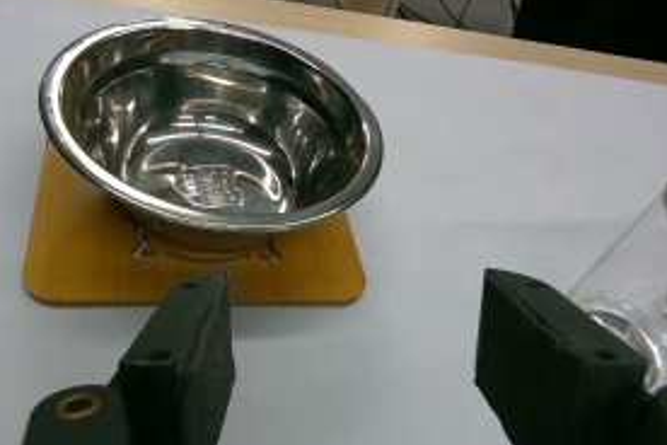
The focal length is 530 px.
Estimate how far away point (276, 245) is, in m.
0.24
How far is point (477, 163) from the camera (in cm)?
33.0
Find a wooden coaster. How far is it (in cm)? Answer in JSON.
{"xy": [88, 267], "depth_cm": 20.7}
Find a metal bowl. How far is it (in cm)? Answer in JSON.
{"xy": [218, 131], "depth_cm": 26.3}
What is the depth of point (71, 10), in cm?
32.0
